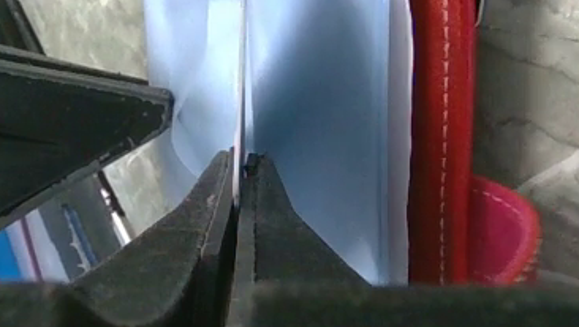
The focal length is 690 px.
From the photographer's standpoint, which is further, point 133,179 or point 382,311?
point 133,179

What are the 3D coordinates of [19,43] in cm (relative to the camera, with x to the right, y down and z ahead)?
(-18.0, -8.0, 44.7)

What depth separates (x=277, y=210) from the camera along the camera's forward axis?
0.108 m

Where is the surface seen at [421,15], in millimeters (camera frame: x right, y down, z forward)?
(24, -27, 122)

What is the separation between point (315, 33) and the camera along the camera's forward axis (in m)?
0.131

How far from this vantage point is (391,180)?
13.0cm

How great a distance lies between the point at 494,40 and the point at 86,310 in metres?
0.105

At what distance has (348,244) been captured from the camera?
0.144 meters

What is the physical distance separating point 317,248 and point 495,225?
50 millimetres

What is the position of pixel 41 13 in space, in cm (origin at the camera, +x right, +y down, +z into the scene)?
(-15.1, -9.1, 40.5)

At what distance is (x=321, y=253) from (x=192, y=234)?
1.9 cm

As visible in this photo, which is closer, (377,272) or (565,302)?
(565,302)

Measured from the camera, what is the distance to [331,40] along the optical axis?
129 millimetres

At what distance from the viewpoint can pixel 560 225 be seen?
0.125 metres

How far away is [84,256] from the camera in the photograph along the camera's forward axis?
0.406m

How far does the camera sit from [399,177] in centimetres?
13.0

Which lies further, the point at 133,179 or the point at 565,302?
the point at 133,179

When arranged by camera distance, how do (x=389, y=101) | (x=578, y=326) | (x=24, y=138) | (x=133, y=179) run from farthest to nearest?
(x=133, y=179)
(x=24, y=138)
(x=389, y=101)
(x=578, y=326)

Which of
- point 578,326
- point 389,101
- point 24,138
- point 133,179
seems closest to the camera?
point 578,326

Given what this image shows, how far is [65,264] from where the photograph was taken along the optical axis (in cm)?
45.8

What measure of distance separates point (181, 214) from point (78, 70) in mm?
137

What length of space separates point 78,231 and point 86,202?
0.029 metres

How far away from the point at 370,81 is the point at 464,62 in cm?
1.7
